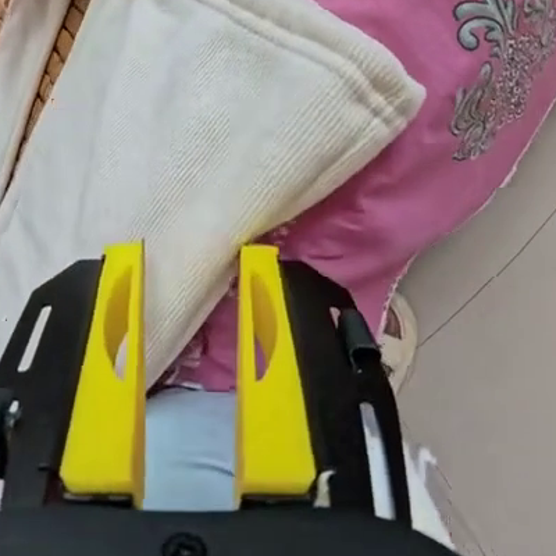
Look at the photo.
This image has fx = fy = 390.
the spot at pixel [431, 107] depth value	20 cm
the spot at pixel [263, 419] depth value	7 cm
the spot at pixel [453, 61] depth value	19 cm
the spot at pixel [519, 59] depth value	21 cm
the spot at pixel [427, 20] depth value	18 cm
